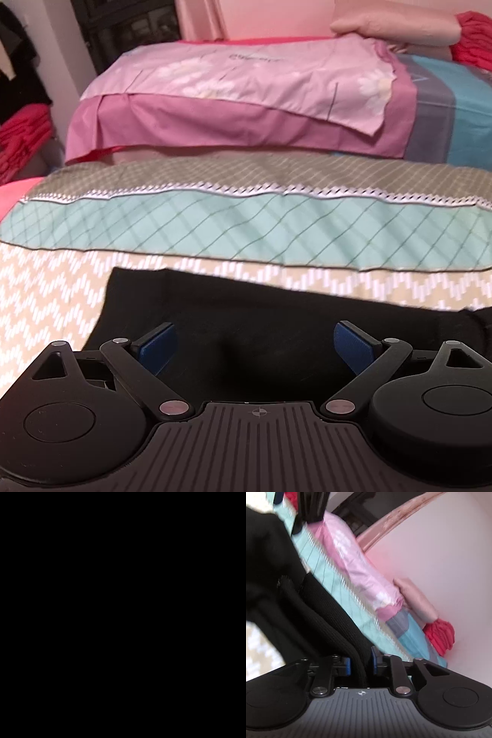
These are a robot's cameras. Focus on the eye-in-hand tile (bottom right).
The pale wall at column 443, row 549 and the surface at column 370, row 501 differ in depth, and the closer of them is the pale wall at column 443, row 549.
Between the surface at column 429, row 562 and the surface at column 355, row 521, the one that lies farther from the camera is the surface at column 355, row 521.
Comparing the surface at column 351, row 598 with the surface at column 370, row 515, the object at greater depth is the surface at column 370, row 515.
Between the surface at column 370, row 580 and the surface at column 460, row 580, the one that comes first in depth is the surface at column 370, row 580.
